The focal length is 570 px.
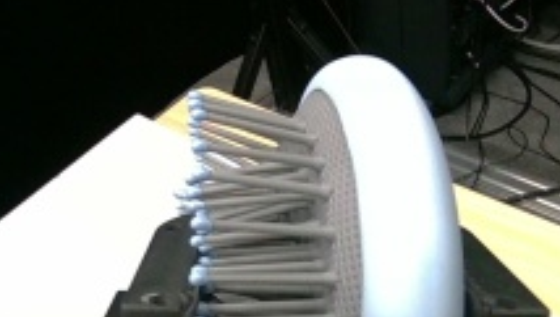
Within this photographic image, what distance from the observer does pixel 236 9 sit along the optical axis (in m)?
1.577

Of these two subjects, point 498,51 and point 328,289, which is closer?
point 328,289

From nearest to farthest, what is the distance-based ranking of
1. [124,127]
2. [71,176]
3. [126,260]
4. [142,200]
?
[126,260] < [142,200] < [71,176] < [124,127]

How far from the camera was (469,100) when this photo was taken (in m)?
1.660

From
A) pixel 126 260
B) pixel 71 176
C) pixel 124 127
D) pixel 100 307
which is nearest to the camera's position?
pixel 100 307

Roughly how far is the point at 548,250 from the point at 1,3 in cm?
105.1

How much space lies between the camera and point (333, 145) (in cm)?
8.9

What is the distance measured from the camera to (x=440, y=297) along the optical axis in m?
0.070

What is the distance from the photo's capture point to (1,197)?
3.970ft

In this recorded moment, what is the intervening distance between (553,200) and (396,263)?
4.645ft

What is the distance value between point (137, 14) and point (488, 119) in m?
0.954

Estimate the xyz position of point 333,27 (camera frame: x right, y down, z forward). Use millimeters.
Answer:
(145, -354, 1608)

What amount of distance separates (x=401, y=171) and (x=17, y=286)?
53.1 cm

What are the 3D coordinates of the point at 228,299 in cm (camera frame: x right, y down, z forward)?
(-0.7, 2.0, 7.9)

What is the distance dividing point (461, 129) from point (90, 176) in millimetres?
1188

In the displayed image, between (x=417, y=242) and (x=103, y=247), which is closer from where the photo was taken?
(x=417, y=242)

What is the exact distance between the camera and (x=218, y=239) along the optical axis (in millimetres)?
82

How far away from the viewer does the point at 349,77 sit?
0.304ft

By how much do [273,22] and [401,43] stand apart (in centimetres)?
34.2

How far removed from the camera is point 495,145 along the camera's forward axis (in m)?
1.509

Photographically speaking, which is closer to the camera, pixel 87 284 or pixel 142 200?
pixel 87 284

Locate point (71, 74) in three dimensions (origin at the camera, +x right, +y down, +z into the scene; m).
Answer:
(-0.460, -0.184, 1.258)

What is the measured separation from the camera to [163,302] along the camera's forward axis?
7.2 cm
